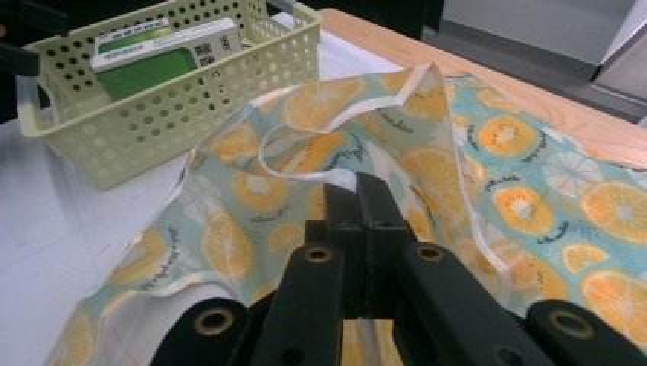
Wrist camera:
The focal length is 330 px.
Input: distance from camera to the spot at pixel x=200, y=275? Measure in cm.
Output: about 23.3 cm
Input: How much distance lies between the bag located at x=533, y=189 and the spot at pixel x=617, y=168, point to point? Measure in cm.
Output: about 6.9 cm
Input: Tell me how far it is between the spot at pixel x=493, y=51 and the spot at pixel x=148, y=176. Measure in cm.
Output: about 177.4 cm
Input: What distance separates the spot at pixel x=60, y=176 from the spot at pixel x=200, y=275? Measure in cm.
Output: about 23.7 cm
